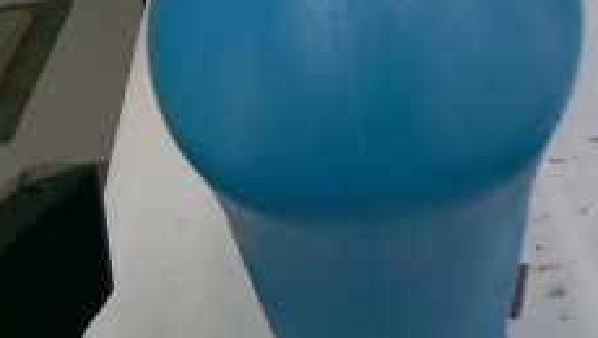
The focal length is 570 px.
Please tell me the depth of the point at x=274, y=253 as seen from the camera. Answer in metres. about 0.066 metres
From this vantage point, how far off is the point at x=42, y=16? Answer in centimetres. about 165.5 centimetres
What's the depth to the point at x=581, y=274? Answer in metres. about 0.205 metres
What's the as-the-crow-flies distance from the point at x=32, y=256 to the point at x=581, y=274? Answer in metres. about 0.193 metres
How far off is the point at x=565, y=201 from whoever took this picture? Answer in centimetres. about 22.6 centimetres
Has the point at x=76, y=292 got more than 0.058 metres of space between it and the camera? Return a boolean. true
